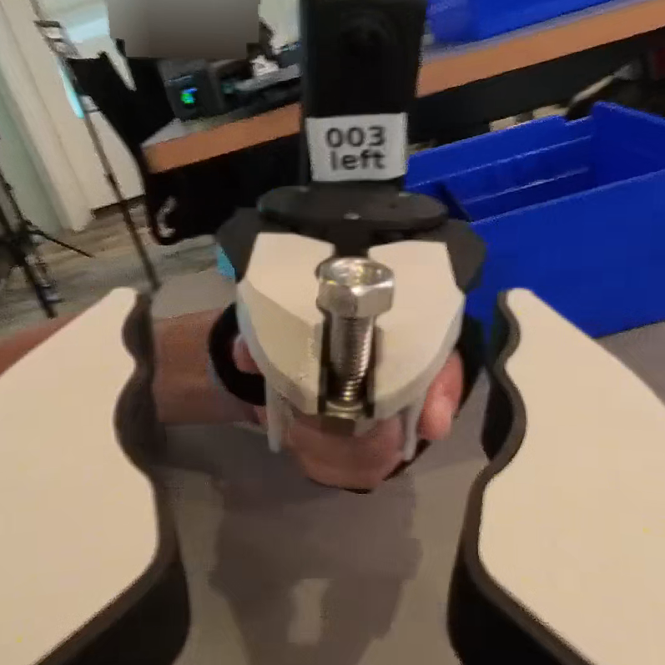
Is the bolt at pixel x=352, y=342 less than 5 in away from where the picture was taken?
No.

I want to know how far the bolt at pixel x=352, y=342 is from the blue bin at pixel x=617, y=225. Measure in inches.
11.5 in.

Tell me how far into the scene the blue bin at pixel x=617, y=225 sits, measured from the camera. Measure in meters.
0.393 m.

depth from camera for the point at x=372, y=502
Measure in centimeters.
35.2 cm.

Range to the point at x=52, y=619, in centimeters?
6.5 cm.

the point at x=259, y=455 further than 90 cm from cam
No.

